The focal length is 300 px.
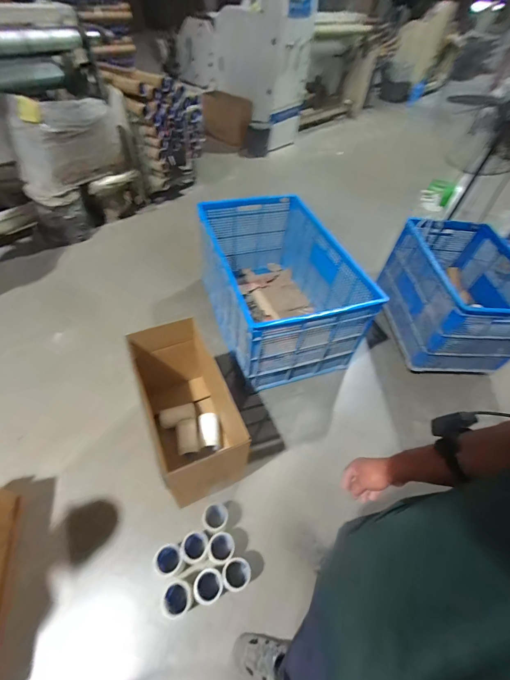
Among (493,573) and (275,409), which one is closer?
(493,573)

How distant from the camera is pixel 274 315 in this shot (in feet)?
6.230

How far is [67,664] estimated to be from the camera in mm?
959

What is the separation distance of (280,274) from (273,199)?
535mm

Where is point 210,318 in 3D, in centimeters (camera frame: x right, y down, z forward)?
(-30.0, -14.1, 199.6)

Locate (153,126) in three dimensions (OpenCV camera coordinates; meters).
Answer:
(-0.762, -1.603, 2.245)

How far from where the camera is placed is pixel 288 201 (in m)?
1.854

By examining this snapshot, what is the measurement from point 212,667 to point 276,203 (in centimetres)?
214.4

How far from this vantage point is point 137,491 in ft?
4.292

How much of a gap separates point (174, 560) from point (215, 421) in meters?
0.535

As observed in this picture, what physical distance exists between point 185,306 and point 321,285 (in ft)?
2.900

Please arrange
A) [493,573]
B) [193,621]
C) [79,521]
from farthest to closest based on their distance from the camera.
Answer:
[79,521] > [193,621] > [493,573]

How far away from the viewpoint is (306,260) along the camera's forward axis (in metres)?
2.030

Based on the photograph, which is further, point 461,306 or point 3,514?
point 461,306

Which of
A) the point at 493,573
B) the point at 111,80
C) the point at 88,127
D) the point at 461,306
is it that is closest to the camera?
the point at 493,573

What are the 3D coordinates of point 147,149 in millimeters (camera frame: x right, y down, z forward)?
(-829, -1470, 2310)

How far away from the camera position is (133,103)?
2.141 metres

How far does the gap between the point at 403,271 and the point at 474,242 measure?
0.748m

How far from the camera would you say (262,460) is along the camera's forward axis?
1354 mm

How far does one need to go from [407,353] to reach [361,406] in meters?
0.400

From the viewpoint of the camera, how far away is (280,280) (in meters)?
2.123

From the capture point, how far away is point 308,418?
1.646 m

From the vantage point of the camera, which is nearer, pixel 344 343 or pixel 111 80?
pixel 344 343
